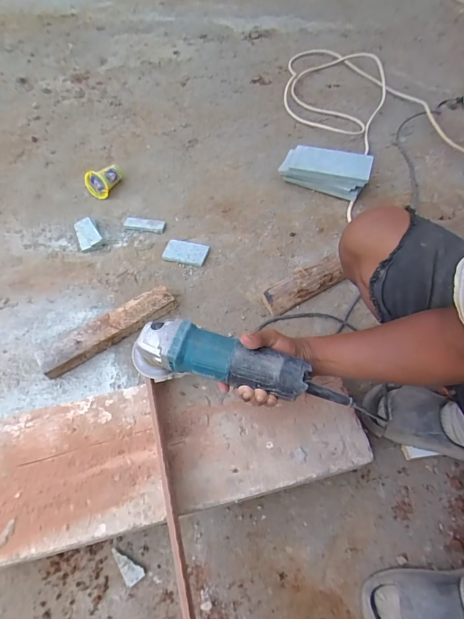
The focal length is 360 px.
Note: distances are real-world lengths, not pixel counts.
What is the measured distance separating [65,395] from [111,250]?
0.357 m

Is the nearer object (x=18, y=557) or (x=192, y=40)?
(x=18, y=557)

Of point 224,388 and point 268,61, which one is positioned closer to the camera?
point 224,388

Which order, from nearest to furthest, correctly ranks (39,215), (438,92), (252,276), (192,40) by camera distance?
1. (252,276)
2. (39,215)
3. (438,92)
4. (192,40)

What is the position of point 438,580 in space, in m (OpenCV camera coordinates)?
(0.295, 0.386, 0.510)

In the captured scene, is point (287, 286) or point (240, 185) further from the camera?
point (240, 185)

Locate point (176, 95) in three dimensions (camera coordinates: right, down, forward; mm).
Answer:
(-182, -703, 1175)

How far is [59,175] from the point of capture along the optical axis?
3.394 ft

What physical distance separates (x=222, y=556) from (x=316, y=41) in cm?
155.6

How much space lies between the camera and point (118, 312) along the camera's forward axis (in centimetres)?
72.6

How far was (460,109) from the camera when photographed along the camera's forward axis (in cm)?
107.1

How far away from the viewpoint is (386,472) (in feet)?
2.023

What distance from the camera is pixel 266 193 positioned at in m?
0.949

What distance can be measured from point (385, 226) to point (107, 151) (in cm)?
89.4

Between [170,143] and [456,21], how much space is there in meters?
1.182

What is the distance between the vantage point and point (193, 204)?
926 millimetres

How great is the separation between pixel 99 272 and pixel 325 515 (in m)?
0.671

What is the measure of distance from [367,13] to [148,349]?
4.985 feet

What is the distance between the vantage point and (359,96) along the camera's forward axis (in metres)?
1.106

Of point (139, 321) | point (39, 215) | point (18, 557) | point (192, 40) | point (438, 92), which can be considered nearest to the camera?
point (18, 557)

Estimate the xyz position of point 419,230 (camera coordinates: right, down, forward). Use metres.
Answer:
(0.245, -0.103, 0.467)

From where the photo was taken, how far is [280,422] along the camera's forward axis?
554 millimetres

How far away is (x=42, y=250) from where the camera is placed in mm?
879
